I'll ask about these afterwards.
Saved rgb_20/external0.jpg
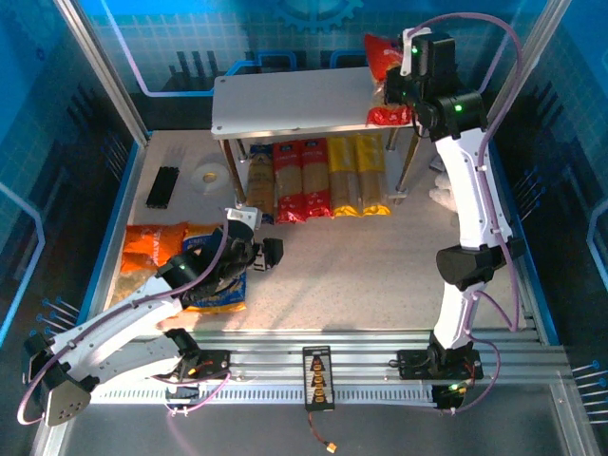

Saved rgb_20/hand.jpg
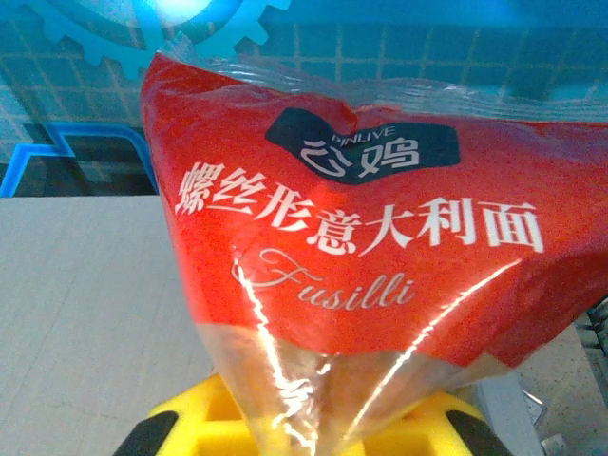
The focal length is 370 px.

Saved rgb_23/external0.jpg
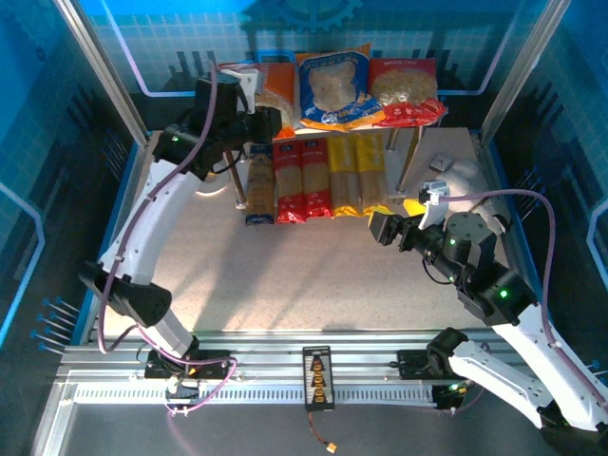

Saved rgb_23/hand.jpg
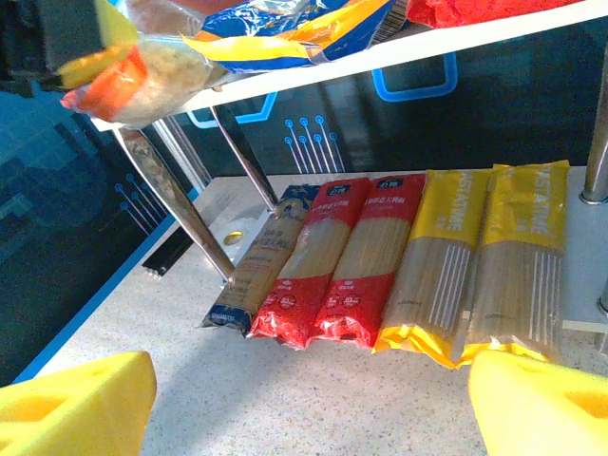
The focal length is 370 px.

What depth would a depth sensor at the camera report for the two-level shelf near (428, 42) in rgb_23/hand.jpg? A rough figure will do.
22 centimetres
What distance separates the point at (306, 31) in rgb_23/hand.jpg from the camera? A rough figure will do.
21 centimetres
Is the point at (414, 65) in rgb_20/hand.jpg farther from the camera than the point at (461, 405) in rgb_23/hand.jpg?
no
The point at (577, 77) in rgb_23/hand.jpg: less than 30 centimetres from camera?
no
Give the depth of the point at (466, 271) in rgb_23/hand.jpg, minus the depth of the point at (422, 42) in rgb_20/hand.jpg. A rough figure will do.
9 centimetres
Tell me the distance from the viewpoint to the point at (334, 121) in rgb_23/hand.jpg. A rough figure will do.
71 centimetres
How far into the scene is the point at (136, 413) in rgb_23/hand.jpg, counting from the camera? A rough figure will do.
9 centimetres
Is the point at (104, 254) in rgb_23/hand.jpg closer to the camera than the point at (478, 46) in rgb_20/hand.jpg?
no
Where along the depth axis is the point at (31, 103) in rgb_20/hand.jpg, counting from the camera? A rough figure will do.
40 centimetres
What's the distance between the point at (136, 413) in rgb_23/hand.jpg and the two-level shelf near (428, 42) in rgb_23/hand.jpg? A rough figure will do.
23 centimetres
